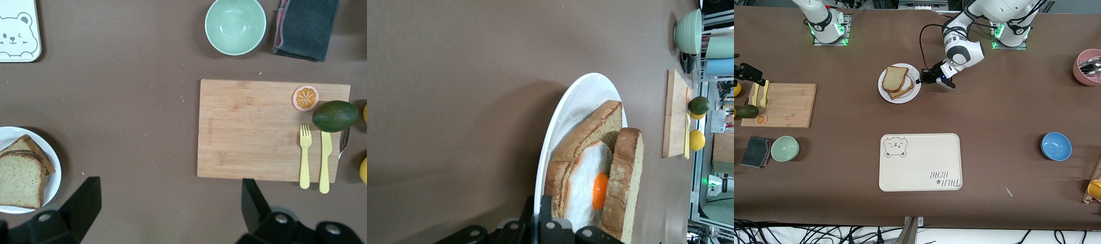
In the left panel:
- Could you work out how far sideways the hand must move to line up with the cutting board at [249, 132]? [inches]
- 6.0 in to the right.
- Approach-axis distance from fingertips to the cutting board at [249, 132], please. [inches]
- 14.9 in.
